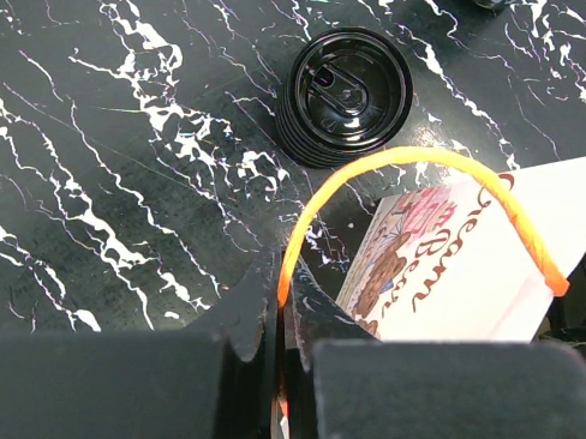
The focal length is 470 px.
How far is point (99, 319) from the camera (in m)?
0.371
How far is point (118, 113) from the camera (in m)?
0.386
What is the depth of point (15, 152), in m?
0.372
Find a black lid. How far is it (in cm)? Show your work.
Location: (346, 100)
Edge pixels: (282, 97), (411, 97)
Apparent span = 411 - 282 = 129 px
True span ≈ 9.2 cm
Distance = focal length * true span / apparent span = 470 * 9.2 / 129 = 33.5 cm
